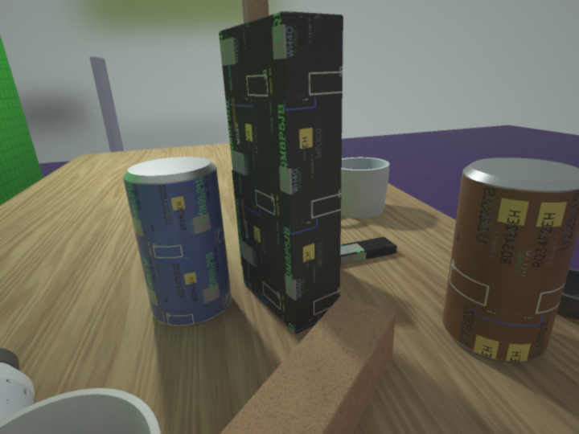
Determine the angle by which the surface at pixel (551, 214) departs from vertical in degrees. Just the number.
0
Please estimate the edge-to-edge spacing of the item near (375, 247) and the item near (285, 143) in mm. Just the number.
39
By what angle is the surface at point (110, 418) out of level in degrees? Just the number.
89
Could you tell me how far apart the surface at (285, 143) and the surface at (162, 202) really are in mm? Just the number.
92
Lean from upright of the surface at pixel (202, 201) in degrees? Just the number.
0
